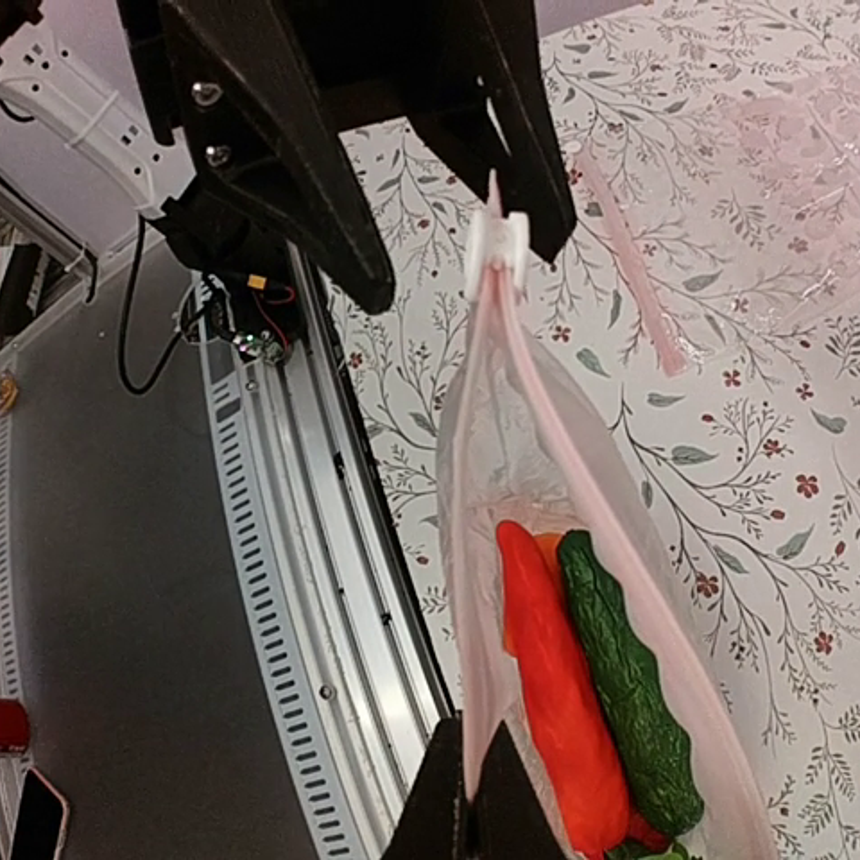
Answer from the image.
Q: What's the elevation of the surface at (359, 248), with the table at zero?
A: Its height is 12.8 inches.
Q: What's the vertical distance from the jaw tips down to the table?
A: I'd estimate 11.8 inches.
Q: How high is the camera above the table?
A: It's 15.8 inches up.
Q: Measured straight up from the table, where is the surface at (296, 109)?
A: Its height is 13.5 inches.
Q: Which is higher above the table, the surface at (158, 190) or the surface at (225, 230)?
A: The surface at (158, 190) is higher.
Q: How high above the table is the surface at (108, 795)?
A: It's 0.0 inches up.
